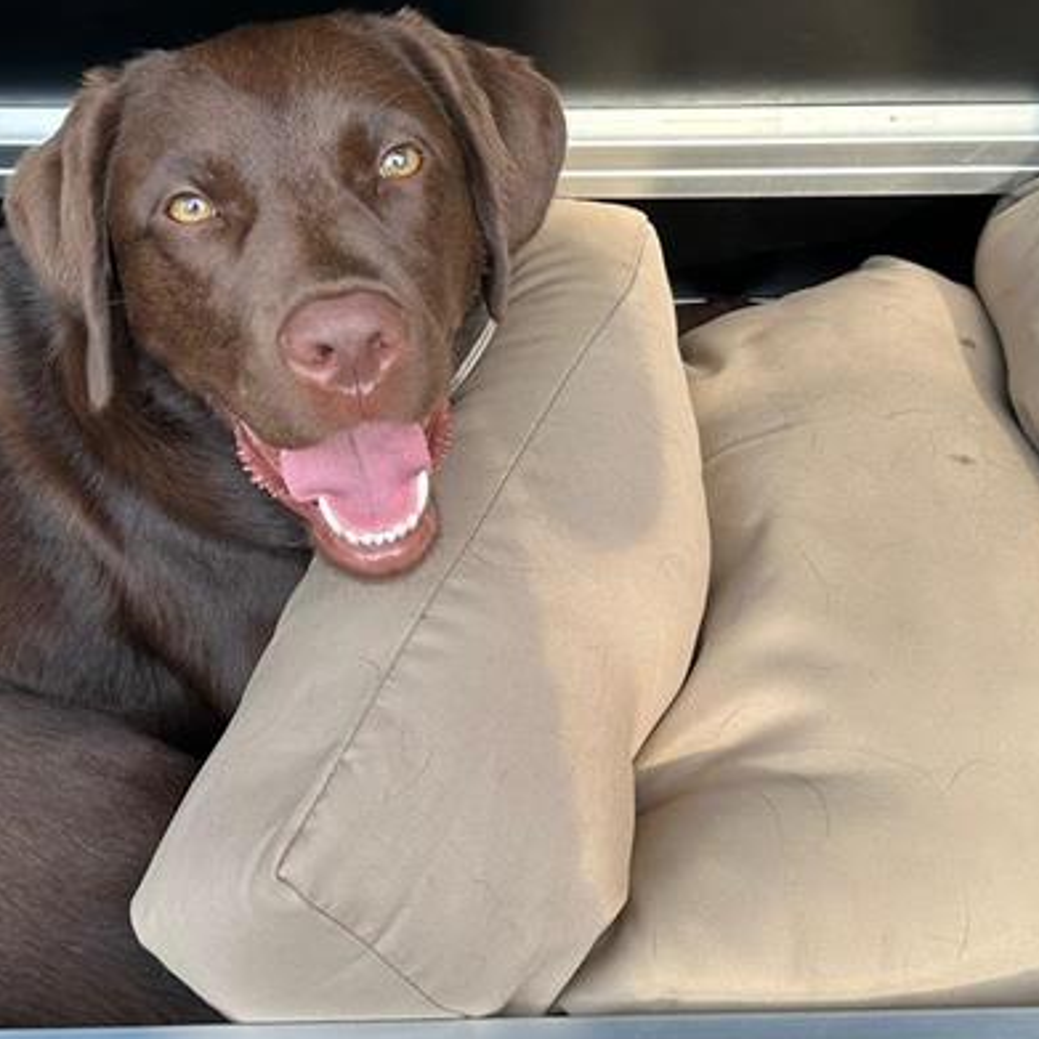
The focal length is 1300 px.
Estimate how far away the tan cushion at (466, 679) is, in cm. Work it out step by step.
Endpoints: (647, 216), (220, 1014)
True size ≈ 28.3 cm
Size in pixels = √((647 − 220)² + (1014 − 216)²) = 905 px
Depth = focal length × true size / size in pixels = 1300 × 28.3 / 905 = 40.7 cm
